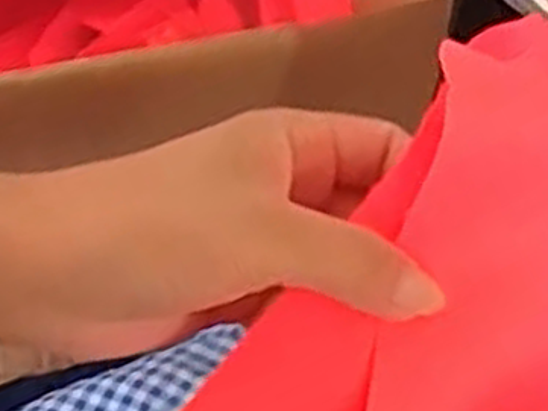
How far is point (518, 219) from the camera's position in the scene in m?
0.300

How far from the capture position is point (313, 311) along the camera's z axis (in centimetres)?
31.2

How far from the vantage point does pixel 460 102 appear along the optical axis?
0.962 feet

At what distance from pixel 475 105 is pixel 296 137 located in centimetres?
5.5

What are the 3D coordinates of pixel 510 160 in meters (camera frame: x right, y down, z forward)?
(0.064, -0.012, 0.297)

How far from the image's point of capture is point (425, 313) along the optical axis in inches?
12.22

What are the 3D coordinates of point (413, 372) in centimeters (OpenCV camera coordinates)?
(4.1, 4.9, 31.4)

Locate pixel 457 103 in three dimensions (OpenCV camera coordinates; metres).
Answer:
(0.049, -0.027, 0.293)

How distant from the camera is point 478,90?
0.962 feet

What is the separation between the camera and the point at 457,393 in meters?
0.313

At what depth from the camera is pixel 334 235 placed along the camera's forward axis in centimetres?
29.3

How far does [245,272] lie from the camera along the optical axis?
289 mm

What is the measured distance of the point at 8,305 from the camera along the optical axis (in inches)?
11.57
